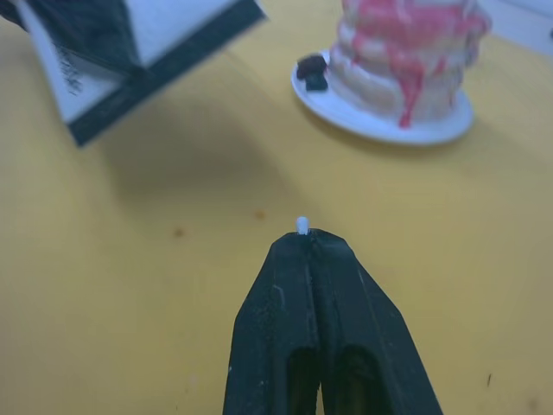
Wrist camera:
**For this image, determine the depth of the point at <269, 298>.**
0.07 m.

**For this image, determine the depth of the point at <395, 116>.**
0.19 m.

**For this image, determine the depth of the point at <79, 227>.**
0.14 m.

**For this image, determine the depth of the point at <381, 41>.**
0.18 m.

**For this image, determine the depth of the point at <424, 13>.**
0.17 m.

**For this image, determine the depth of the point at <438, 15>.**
0.17 m.

